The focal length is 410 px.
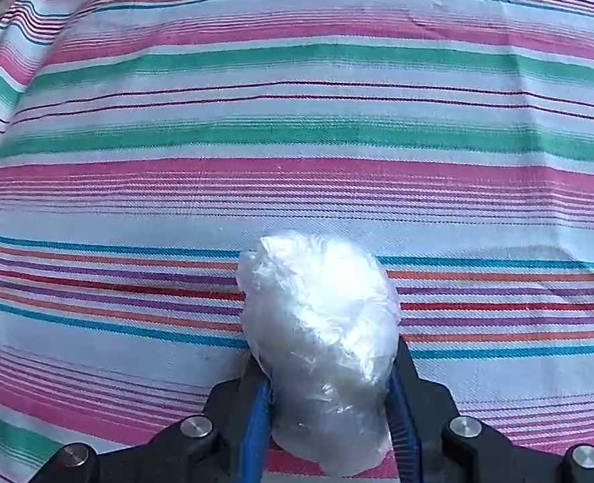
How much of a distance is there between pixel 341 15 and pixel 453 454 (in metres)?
0.189

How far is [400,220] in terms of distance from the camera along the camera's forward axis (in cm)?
13.7

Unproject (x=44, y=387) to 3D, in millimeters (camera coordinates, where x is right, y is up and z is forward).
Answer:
(-98, -55, 130)

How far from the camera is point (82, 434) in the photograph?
0.398ft

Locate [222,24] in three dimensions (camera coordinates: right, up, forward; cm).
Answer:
(-4.0, 11.0, 18.8)

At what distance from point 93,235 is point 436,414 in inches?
5.43

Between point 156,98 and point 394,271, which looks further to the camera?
point 156,98

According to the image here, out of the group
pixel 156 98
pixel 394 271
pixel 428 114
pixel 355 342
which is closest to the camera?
pixel 355 342

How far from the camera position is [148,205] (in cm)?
15.3

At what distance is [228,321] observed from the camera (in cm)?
13.2

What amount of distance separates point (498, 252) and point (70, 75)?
22.8 cm

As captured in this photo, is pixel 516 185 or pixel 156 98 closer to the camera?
pixel 516 185

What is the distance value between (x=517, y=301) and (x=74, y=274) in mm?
161

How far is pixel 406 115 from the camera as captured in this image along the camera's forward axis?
153 mm

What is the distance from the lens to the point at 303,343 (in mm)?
97

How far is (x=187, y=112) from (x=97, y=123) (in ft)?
0.159

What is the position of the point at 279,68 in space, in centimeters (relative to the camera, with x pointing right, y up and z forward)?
(-0.8, 7.6, 17.1)

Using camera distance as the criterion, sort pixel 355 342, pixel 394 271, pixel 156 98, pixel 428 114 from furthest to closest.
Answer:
pixel 156 98
pixel 428 114
pixel 394 271
pixel 355 342

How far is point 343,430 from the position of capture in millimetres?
98

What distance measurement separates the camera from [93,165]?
16.5cm

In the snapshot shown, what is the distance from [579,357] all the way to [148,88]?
0.685 ft

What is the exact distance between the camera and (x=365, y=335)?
0.323 feet
